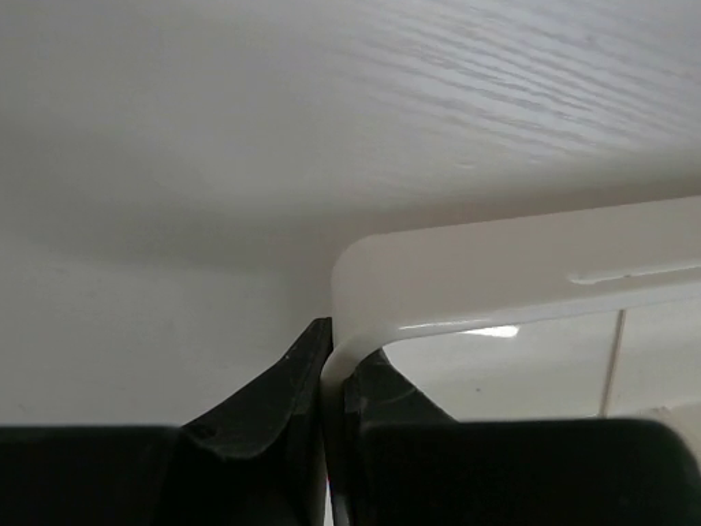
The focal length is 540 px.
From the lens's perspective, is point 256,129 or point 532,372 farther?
point 532,372

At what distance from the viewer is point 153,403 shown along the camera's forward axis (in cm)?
17.4

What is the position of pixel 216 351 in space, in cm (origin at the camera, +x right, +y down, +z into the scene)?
(-4.3, 2.8, 17.1)

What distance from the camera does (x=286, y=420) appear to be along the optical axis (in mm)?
80

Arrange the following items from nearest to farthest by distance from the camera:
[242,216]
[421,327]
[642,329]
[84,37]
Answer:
[421,327]
[84,37]
[242,216]
[642,329]

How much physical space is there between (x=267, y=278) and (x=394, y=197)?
4.6 centimetres

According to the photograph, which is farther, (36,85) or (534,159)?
(534,159)

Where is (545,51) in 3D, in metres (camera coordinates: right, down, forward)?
(0.056, -0.060, 0.152)

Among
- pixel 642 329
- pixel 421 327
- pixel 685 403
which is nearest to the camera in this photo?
pixel 421 327

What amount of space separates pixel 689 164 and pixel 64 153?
0.189m

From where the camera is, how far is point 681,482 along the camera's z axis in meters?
0.031

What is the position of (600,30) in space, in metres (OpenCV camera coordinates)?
(0.072, -0.067, 0.152)

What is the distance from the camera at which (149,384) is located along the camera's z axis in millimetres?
171

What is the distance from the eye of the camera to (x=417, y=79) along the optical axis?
150mm

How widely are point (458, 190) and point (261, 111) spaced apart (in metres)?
0.063

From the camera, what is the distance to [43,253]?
0.151 meters

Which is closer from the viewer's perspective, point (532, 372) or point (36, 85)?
point (36, 85)

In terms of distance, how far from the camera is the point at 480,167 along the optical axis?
16.1 centimetres

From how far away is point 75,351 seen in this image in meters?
0.163

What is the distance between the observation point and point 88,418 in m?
0.173

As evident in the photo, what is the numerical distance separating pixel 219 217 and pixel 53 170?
4.5cm

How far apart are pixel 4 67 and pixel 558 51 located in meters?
0.147

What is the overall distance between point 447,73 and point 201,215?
0.263ft
